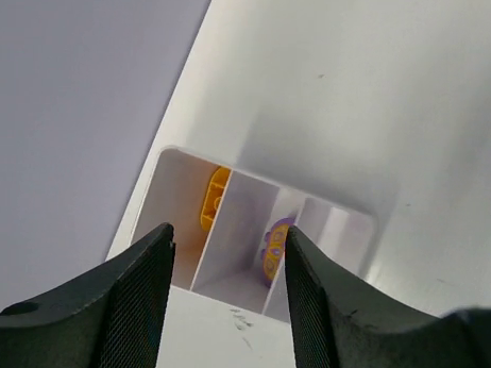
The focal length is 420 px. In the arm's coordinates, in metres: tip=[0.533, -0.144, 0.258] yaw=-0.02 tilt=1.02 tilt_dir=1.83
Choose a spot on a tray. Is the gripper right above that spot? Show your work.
Tray: pixel (337, 230)
Going straight down, the gripper lands at: (349, 225)
Offset right in the image: about -0.011 m
Offset up in the image: about -0.004 m
Image right, in the arm's axes = (cos(yaw), sin(yaw)) = (cos(-0.02), sin(-0.02)) = (1.000, -0.020)
Image up, in the arm's axes = (-sin(yaw), cos(yaw)) = (0.020, 1.000)
Move = offset right * image right + offset up * image up = -0.011 * (1.000, -0.020) + (-0.004) * (0.020, 1.000) = (-0.011, -0.004) m
New position = tip + move = (0.533, -0.144) + (-0.011, -0.004) = (0.522, -0.148) m
Length of the move = sqrt((-0.011)^2 + (-0.004)^2) = 0.012 m
Lined up (within 0.02 m)? 0.012 < 0.02, so yes
